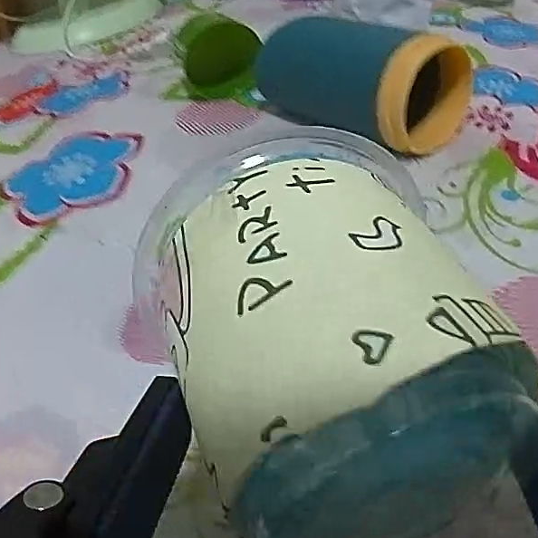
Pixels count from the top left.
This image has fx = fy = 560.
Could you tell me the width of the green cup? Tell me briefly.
Width-wise, the green cup comes in at 4.9 cm.

